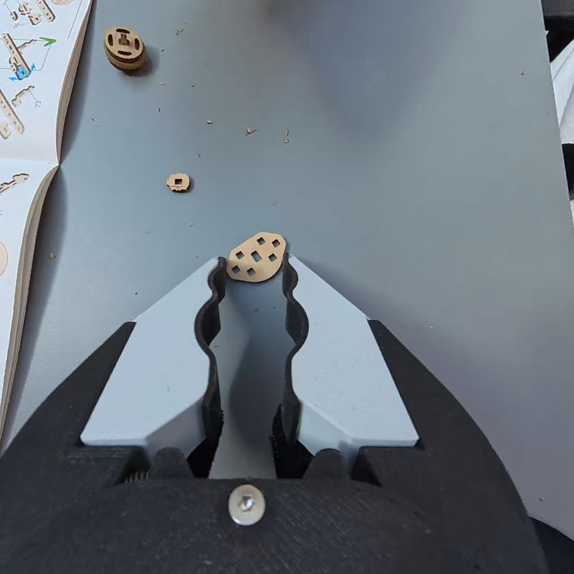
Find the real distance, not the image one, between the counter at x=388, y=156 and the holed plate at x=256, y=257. 8.6 cm
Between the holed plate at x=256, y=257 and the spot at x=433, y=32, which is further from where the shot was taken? the spot at x=433, y=32
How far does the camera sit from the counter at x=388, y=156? 16.8 cm
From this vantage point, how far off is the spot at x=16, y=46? 15.8 cm
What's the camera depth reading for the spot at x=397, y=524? 5.0 cm
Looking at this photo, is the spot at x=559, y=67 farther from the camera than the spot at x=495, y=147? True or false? true
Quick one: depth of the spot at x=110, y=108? 16.2 cm
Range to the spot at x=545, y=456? 15.1 cm
